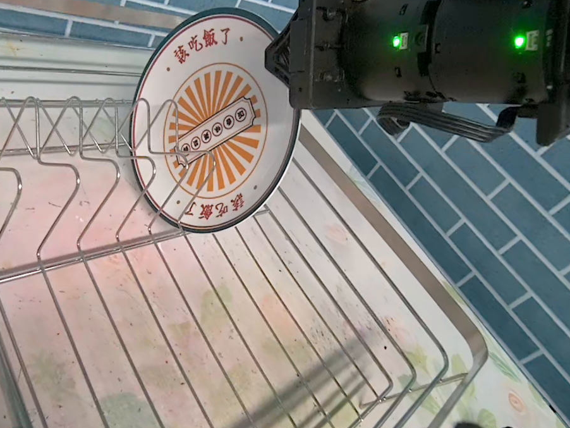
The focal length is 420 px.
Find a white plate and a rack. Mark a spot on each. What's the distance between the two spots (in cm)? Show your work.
White plate: pixel (215, 111), depth: about 38.0 cm
Rack: pixel (236, 377), depth: about 33.9 cm
Gap across the image: about 20.6 cm
Depth gap = 38.0 - 33.9 = 4.1 cm
Distance = sqrt(gap across the image^2 + depth gap^2) = sqrt(20.6^2 + 4.1^2) = 21.0 cm
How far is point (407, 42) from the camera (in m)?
0.21
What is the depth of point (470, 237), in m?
0.65
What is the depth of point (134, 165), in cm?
40.5
